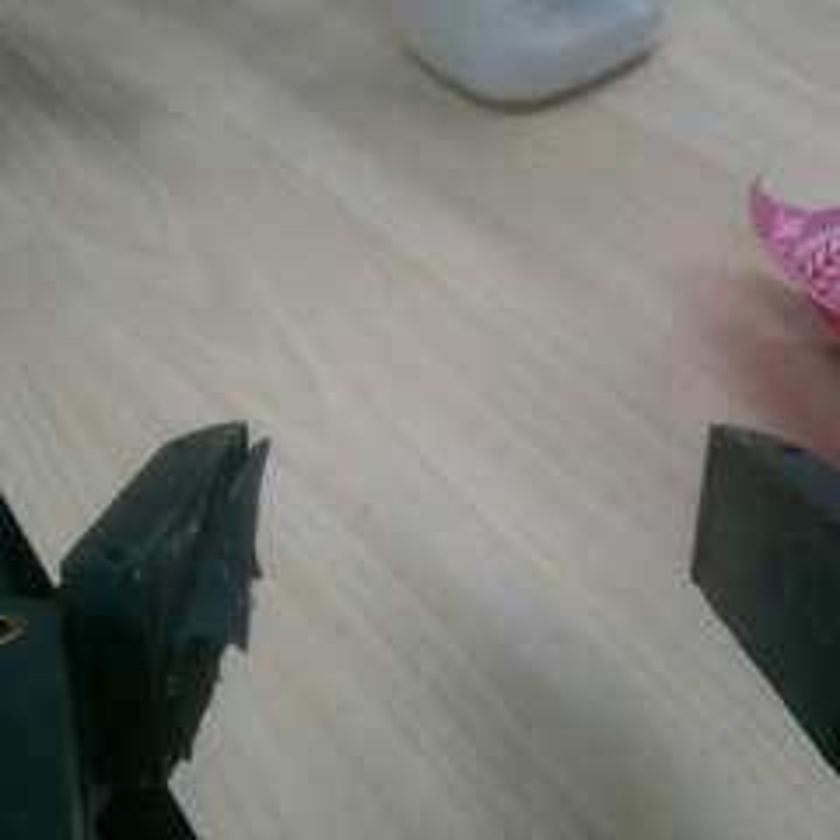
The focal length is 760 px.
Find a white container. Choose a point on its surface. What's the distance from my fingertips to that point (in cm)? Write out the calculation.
Where the fingertips would meet: at (465, 465), depth ~ 11.2 cm
White container: at (516, 50), depth ~ 21.3 cm
Ahead = object depth - fingertip depth = 21.3 - 11.2 = 10.1 cm
Right of the fingertips ~ 2.2 cm
Down from the fingertips ~ -11.0 cm
Distance = sqrt(ahead**2 + right**2 + down**2) = sqrt(10.1**2 + 2.2**2 + (-11.0)**2) = 15.1 cm
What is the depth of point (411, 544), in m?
0.151
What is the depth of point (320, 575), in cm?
14.9
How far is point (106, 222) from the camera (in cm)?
21.7
